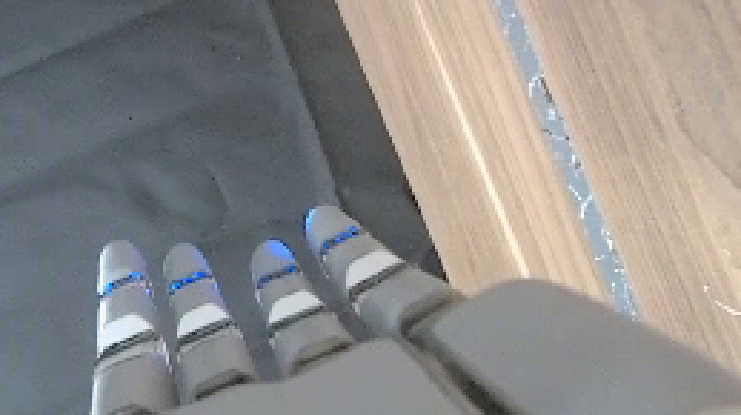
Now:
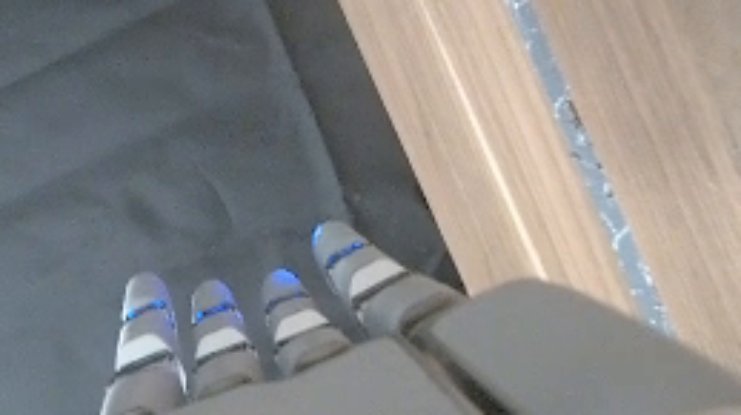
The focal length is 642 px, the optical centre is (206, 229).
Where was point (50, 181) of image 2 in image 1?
[54, 164]
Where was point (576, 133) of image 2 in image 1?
[547, 108]
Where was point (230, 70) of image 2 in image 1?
[231, 64]
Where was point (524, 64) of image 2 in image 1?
[504, 48]
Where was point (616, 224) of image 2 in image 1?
[582, 193]
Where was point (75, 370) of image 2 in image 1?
[70, 346]
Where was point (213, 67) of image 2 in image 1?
[215, 61]
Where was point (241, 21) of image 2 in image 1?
[243, 19]
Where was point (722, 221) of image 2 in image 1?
[670, 177]
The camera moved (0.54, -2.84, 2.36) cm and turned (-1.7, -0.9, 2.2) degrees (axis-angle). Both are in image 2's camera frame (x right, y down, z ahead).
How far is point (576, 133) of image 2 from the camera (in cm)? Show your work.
Same point in image 1: (547, 108)
Lens distortion: small, but non-square pixels can throw off triangulation
Depth ≈ 26.9 cm
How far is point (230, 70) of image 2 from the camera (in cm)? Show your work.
Same point in image 1: (231, 64)
Lens distortion: small, but non-square pixels can throw off triangulation
Depth ≈ 54.1 cm
